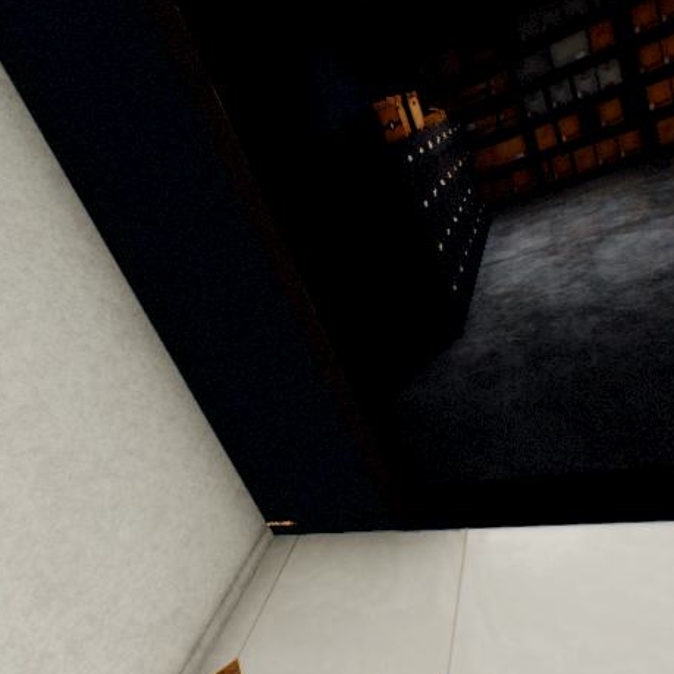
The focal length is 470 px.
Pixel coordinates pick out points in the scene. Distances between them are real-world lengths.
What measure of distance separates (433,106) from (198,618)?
612 cm

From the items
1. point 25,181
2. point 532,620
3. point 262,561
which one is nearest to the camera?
point 532,620

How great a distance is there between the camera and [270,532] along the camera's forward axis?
2.15 m

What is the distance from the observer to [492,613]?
4.66 feet

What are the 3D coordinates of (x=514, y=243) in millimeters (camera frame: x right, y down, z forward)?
(1799, -953, 4622)

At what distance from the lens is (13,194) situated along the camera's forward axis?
58.2 inches

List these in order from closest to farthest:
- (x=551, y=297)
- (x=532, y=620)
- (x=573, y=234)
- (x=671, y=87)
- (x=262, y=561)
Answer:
(x=532, y=620) < (x=262, y=561) < (x=551, y=297) < (x=573, y=234) < (x=671, y=87)

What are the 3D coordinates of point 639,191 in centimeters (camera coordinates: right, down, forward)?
(302, -145, 449)

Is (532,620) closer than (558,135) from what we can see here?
Yes

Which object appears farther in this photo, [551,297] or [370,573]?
[551,297]

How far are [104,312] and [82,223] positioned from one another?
32 centimetres

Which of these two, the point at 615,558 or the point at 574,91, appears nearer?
the point at 615,558

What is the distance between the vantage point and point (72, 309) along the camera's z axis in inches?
61.7

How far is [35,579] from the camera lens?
1328 mm

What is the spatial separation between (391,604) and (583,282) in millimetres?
2536

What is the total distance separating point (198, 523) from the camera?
1.83 metres

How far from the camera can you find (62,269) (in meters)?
1.56

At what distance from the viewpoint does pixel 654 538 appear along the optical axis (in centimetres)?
141

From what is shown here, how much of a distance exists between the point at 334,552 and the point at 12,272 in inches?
59.0

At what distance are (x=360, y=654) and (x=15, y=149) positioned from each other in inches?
75.4

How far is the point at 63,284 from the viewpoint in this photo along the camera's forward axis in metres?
1.56

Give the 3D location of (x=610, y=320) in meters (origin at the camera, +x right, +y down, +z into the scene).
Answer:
(1.55, -0.10, 2.59)

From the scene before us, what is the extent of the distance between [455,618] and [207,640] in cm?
90
